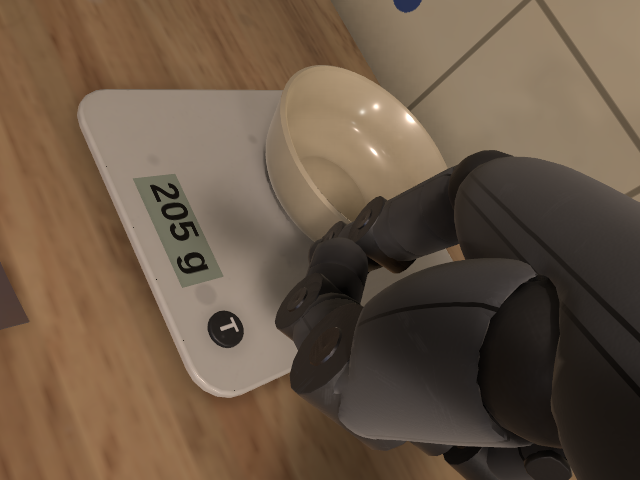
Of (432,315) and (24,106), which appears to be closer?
(432,315)

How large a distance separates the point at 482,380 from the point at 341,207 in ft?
0.896

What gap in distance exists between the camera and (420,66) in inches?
18.74

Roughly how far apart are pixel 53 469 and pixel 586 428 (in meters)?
0.213

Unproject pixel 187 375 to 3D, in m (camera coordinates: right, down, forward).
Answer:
(-0.061, 0.063, 0.272)

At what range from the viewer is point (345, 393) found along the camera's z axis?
0.364 ft

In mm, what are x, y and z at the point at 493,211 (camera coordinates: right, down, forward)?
(32, -5, 108)

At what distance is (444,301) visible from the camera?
3.59 inches

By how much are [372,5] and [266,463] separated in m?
0.381

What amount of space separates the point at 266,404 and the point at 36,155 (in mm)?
163

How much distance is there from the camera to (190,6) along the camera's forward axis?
406mm

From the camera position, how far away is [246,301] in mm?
290

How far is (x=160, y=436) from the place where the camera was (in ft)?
0.826

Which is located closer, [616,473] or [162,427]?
[616,473]

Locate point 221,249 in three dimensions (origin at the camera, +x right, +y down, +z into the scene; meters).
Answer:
(-0.049, 0.005, 0.296)

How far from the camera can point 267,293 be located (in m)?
0.300

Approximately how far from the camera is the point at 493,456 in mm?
135

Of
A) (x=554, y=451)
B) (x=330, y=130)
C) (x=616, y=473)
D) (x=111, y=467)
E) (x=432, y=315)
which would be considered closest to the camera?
(x=616, y=473)

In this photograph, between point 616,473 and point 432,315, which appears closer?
point 616,473

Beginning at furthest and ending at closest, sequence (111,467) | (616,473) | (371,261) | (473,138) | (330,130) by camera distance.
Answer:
(473,138), (330,130), (111,467), (371,261), (616,473)

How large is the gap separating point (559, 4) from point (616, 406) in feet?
1.297

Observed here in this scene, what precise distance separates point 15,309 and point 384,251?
0.162 metres

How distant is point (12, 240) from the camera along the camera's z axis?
25.5cm
